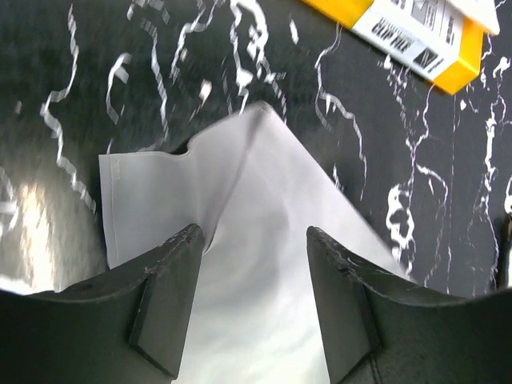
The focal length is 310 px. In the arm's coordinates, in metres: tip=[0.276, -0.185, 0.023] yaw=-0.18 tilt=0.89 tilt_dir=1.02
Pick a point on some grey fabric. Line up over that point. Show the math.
Grey fabric: at (246, 182)
Spot straight below the gripper: (242, 230)
Offset right in the image: about 0.002 m
Offset up in the image: about 0.025 m
Image right, in the arm's axes = (cos(yaw), sin(yaw)) = (cos(-0.18), sin(-0.18)) = (0.984, -0.179)
Image up, in the arm's axes = (-sin(yaw), cos(yaw)) = (0.179, 0.984)
Move = offset right * image right + offset up * image up = 0.002 * (0.984, -0.179) + 0.025 * (0.179, 0.984) = (0.006, 0.024) m
Goal = tip + move = (0.276, -0.185) + (0.006, 0.024) = (0.282, -0.161) m
Distance to move = sqrt(0.006^2 + 0.024^2) = 0.025 m
Lined up before the move (within 0.02 m)? 0.025 >= 0.02, so no
